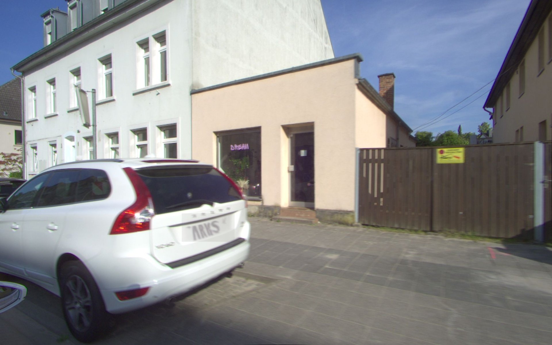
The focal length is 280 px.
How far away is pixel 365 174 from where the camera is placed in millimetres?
7142

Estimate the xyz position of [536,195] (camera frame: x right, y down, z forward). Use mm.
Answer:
(4619, 304, 5020)

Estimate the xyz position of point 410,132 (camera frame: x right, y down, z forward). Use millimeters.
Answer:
(6914, -2234, 14540)

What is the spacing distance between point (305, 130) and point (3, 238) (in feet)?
20.4

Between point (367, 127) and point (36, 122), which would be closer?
point (367, 127)

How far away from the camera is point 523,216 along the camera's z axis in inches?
198

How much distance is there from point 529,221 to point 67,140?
721 inches

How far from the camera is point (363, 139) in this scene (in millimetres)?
7145

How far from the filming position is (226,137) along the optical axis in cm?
1091

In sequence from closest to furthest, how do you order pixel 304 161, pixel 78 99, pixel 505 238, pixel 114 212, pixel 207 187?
pixel 114 212 → pixel 207 187 → pixel 505 238 → pixel 78 99 → pixel 304 161

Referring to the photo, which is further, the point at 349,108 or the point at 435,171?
the point at 349,108

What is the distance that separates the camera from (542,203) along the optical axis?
16.1ft

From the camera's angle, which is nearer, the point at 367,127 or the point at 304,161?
the point at 367,127

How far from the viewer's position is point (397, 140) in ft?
37.7

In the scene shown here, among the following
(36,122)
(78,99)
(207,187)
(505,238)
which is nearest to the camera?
(207,187)

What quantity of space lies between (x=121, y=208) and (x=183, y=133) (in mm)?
7822

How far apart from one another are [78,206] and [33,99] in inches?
785

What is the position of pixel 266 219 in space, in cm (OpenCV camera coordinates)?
(-26, 110, 777)

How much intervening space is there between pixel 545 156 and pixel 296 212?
4987mm

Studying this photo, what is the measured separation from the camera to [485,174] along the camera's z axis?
5.32 m

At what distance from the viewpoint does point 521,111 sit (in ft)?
41.4

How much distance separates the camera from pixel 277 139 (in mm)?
7697

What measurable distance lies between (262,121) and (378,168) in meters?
3.43
